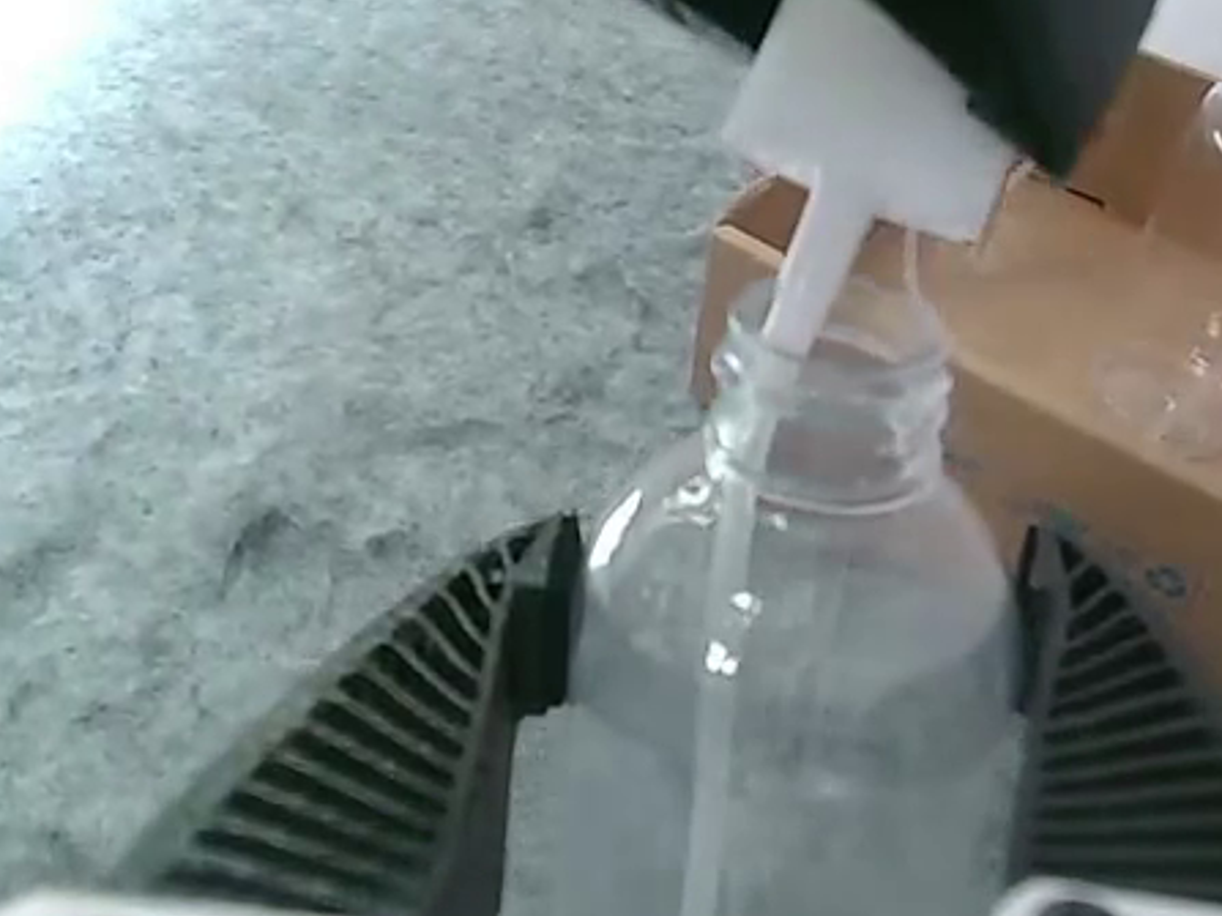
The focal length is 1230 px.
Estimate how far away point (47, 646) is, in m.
0.238
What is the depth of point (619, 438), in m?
0.298
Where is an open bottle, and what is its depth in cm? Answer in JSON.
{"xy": [783, 742], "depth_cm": 11.4}
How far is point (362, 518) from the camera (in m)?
0.270
